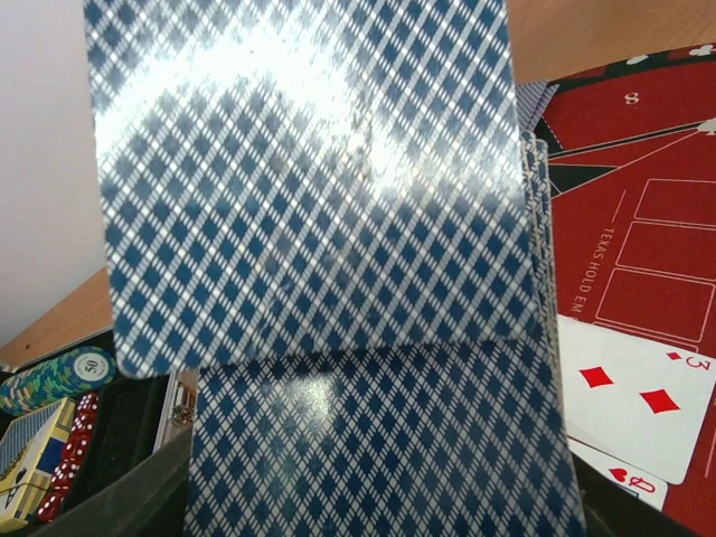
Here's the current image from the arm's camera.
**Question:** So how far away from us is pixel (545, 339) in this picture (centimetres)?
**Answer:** about 6.8 centimetres

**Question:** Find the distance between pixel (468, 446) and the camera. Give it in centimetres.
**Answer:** about 6.6 centimetres

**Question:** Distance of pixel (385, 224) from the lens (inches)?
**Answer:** about 2.6 inches

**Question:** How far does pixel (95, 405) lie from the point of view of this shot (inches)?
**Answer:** about 13.6 inches

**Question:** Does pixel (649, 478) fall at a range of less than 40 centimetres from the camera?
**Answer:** yes

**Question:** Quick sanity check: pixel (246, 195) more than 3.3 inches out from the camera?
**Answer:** no

